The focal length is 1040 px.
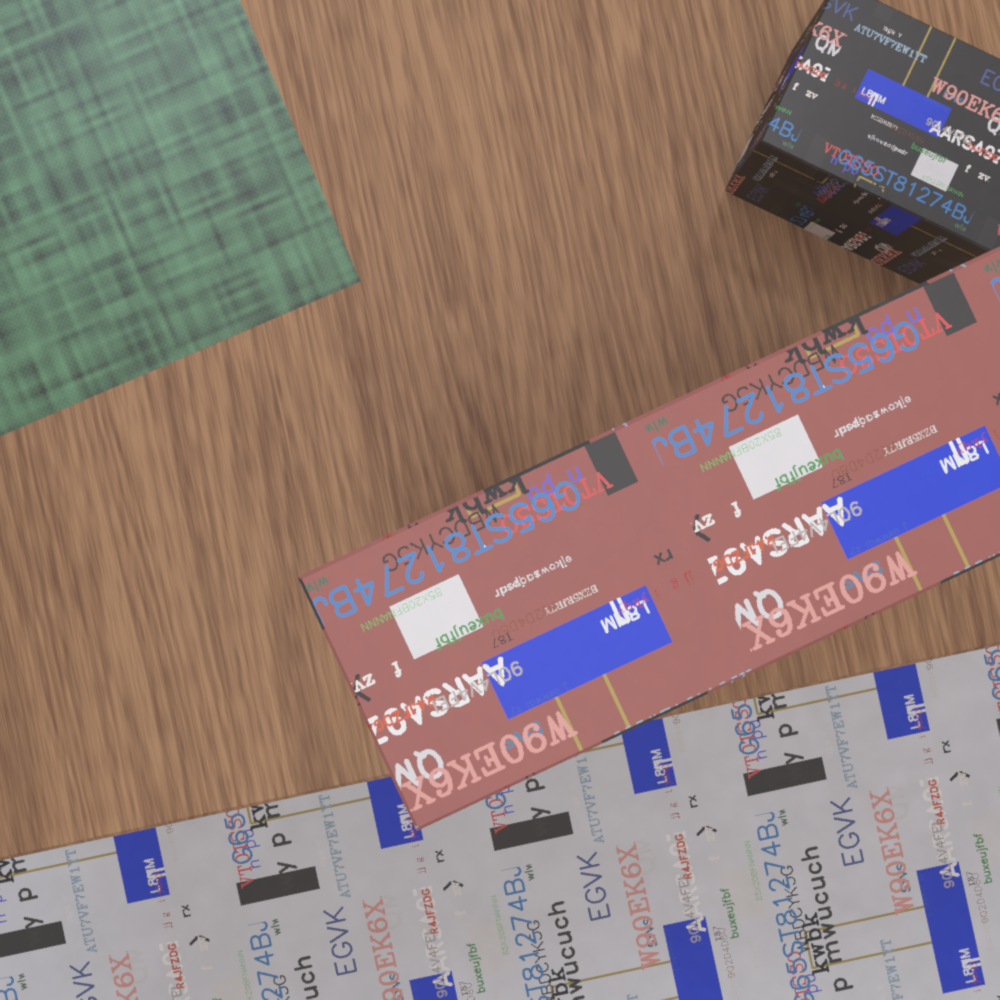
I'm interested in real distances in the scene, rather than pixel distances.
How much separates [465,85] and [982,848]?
3.699ft

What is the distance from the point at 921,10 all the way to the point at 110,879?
1201 millimetres

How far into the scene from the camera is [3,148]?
0.47 m

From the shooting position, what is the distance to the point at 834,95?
40.8 cm

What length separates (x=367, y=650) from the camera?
0.691ft

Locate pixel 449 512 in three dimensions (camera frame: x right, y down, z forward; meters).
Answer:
(-0.010, 0.003, 0.211)

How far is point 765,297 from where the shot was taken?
473 millimetres

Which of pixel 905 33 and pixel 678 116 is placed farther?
pixel 678 116

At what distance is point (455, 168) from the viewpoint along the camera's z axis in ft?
1.55

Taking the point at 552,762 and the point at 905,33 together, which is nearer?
the point at 552,762

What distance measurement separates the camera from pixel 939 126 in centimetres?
40.8

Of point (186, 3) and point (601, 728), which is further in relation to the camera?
point (186, 3)

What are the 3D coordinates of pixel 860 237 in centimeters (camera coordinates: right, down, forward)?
(15.7, -11.4, 45.2)

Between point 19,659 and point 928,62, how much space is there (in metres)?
0.46

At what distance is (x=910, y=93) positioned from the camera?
1.338 feet

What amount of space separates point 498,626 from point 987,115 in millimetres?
327

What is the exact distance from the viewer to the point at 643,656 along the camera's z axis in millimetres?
211
